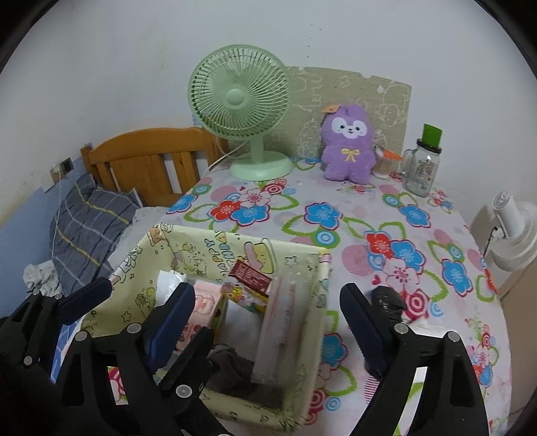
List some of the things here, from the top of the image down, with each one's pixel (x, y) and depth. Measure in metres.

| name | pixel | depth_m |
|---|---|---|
| green desk fan | [237, 92] | 0.324 |
| purple plush toy | [347, 133] | 0.437 |
| wooden bed headboard | [135, 159] | 0.739 |
| glass mason jar mug | [419, 166] | 0.392 |
| pink package | [208, 295] | 0.215 |
| clear plastic pouch | [275, 364] | 0.125 |
| dark gray cloth | [231, 376] | 0.131 |

